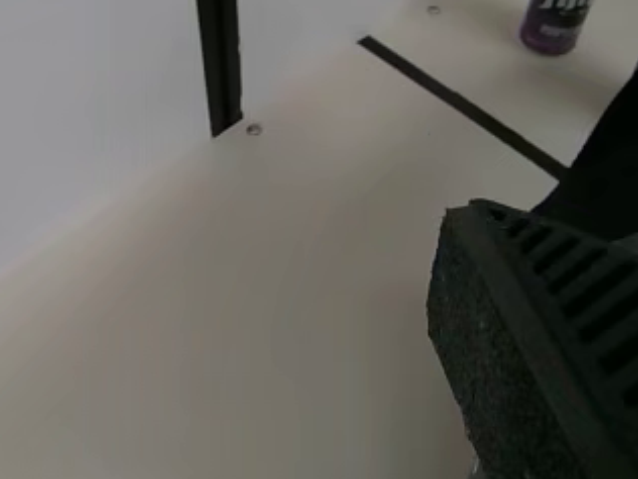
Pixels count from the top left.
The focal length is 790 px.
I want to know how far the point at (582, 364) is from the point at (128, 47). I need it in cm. 54.3
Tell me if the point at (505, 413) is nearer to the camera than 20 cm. Yes.
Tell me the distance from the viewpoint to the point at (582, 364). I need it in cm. 8.8
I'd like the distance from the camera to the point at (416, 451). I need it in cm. 59.3
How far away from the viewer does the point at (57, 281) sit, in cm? 64.6
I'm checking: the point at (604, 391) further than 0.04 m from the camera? Yes.
